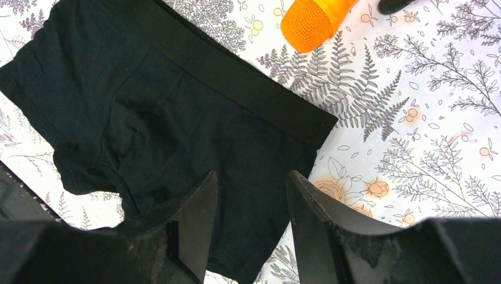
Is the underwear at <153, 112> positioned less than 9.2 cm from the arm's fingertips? No.
